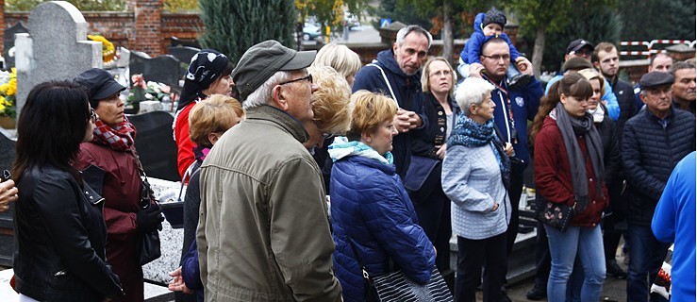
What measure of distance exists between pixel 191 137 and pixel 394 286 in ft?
4.23

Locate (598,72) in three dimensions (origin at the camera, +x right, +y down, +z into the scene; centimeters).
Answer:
(218, -69, 802)

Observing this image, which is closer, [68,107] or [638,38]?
[68,107]

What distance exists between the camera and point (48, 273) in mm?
3961

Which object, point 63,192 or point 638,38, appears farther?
point 638,38

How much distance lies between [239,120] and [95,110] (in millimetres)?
781

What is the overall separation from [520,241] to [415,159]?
1.75 meters

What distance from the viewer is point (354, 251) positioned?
4.44 metres

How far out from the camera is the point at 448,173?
6047 millimetres

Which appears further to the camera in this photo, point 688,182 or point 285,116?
point 688,182

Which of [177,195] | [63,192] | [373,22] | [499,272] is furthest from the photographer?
[373,22]

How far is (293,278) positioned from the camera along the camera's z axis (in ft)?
10.4

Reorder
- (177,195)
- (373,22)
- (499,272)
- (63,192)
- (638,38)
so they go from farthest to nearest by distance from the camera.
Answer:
(373,22) → (638,38) → (499,272) → (177,195) → (63,192)

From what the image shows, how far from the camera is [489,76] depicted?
7.04 m

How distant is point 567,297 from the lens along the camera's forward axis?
22.1 ft

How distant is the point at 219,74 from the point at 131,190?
1.26m

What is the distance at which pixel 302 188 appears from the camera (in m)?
3.16

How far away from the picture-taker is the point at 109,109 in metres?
4.88

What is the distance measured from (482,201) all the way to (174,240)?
2.14 meters

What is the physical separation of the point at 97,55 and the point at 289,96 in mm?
6497

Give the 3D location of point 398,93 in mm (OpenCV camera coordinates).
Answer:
(352, -401, 6469)

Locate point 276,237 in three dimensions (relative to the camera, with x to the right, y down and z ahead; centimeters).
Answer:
(-25, 30, 316)

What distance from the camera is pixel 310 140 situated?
12.1 feet
